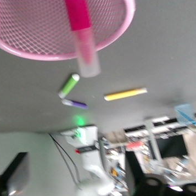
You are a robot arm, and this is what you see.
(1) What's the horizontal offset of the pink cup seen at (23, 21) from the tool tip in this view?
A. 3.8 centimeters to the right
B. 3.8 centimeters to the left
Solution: B
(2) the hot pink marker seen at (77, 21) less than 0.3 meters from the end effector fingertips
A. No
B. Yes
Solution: B
